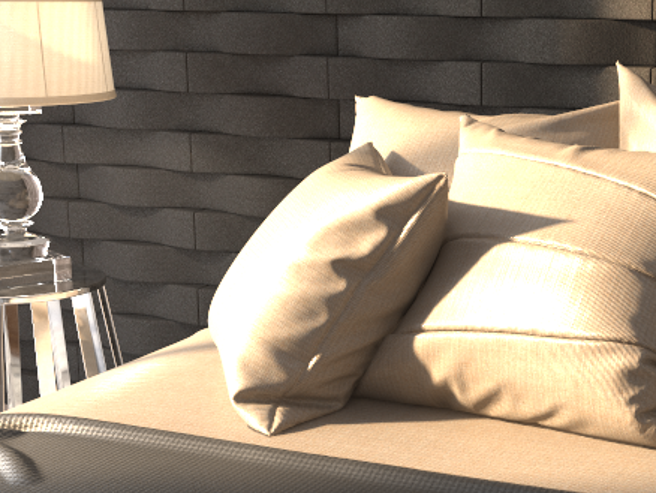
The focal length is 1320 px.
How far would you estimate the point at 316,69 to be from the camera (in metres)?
3.20

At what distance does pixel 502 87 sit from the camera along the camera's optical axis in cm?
297

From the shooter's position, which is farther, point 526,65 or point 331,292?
point 526,65

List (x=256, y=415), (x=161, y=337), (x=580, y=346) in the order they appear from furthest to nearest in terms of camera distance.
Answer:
(x=161, y=337) → (x=256, y=415) → (x=580, y=346)

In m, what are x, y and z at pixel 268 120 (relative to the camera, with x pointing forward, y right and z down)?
(3.29, -0.14, -0.31)

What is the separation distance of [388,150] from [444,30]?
67 cm

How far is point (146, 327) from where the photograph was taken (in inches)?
142

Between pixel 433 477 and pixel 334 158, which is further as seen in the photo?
pixel 334 158

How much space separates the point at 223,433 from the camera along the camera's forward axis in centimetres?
197

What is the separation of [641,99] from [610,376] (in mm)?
687

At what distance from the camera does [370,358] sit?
207 cm

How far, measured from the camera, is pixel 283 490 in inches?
66.2

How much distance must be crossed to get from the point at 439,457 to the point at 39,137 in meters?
2.14

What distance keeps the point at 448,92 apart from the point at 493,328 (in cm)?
124

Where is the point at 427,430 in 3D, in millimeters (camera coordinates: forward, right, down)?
(1942, 146, 271)

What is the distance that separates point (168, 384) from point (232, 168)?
1225 mm

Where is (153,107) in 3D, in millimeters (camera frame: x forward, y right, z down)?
(3477, -431, -352)

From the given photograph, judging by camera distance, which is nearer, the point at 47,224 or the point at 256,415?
the point at 256,415

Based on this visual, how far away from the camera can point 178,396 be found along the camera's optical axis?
2167 millimetres

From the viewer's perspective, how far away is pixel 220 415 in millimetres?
2054

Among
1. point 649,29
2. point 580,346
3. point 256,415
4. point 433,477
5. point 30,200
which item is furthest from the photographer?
point 30,200

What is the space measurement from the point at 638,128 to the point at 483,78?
0.75 meters

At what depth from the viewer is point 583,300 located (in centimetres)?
185
